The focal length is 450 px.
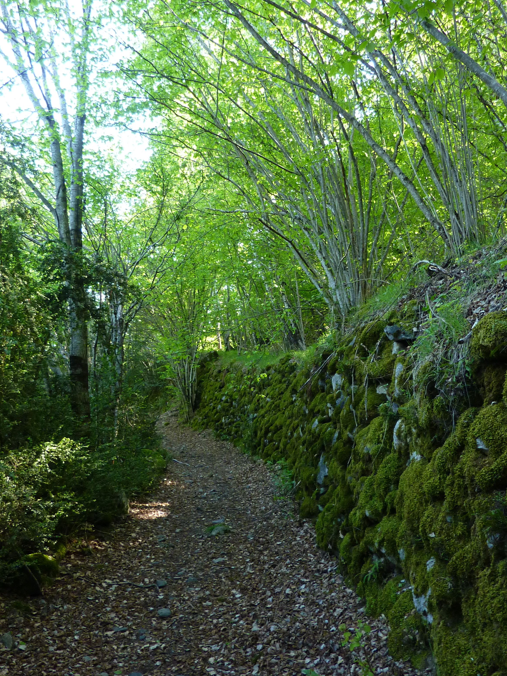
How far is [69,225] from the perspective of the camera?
7.36 meters

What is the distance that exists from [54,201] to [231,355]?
795cm

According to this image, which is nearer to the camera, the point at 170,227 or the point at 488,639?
the point at 488,639

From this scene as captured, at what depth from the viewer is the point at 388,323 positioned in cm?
456

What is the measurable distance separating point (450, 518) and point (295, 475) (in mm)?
4237

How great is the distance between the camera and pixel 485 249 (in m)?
3.78

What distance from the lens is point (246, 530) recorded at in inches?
233

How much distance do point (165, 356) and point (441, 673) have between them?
11162 mm

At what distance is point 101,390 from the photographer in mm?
6866

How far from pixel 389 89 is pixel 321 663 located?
4680 millimetres

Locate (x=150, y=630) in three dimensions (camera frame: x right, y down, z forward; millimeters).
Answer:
(-869, 2467, 3872)

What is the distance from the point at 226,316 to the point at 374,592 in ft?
26.8

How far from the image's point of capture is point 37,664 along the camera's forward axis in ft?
10.8

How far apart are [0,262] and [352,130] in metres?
4.49

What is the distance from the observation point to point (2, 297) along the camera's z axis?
461 centimetres

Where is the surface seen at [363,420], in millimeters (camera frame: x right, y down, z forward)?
(1145, 864, 4699)

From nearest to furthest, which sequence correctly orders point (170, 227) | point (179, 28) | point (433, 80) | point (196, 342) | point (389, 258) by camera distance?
1. point (433, 80)
2. point (179, 28)
3. point (389, 258)
4. point (170, 227)
5. point (196, 342)

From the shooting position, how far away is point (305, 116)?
20.9 ft

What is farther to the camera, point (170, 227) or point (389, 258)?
point (170, 227)

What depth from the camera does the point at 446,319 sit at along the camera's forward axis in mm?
3262

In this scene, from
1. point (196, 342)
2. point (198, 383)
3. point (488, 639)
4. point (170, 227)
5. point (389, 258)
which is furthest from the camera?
point (198, 383)

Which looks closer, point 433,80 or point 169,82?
point 433,80

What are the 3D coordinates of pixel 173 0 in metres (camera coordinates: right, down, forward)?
(-1.00, -4.26, 5.67)
